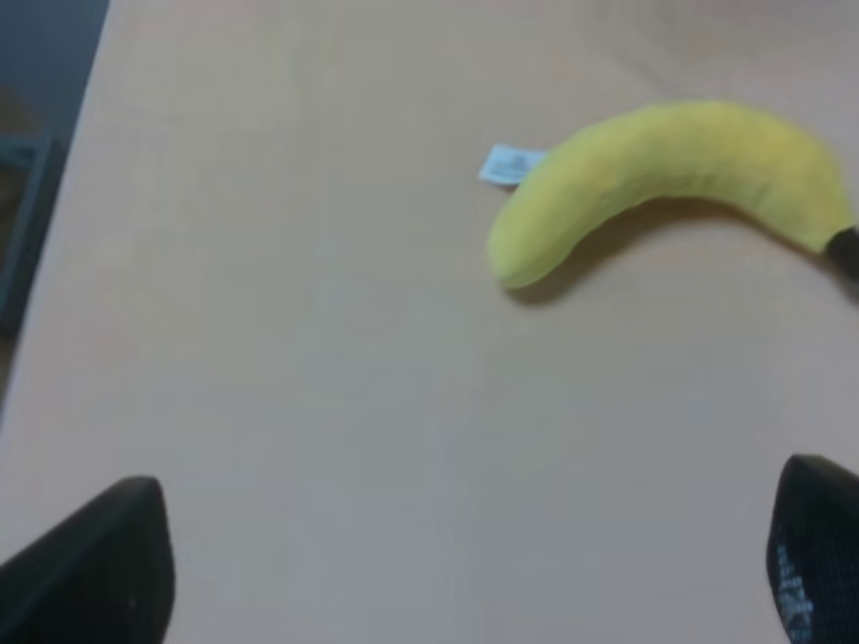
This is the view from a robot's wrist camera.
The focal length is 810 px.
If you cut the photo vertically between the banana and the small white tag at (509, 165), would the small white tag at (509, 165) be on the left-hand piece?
yes

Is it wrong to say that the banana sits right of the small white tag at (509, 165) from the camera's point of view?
no

